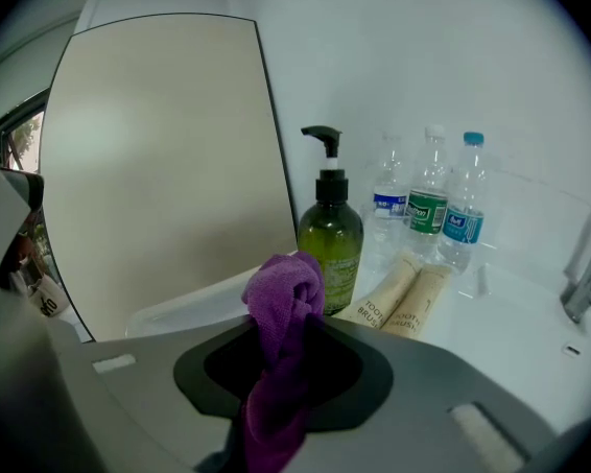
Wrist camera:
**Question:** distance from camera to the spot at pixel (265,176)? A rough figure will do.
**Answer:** about 56cm

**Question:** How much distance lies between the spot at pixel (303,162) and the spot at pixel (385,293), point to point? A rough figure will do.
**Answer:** about 49cm

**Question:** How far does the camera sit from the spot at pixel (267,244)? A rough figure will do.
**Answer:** about 60cm

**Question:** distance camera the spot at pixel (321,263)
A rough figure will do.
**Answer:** about 13cm

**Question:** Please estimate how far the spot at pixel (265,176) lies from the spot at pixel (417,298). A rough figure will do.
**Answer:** about 56cm

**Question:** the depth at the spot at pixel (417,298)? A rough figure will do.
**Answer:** about 15cm

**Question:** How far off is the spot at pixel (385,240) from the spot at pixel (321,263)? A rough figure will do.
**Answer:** about 20cm

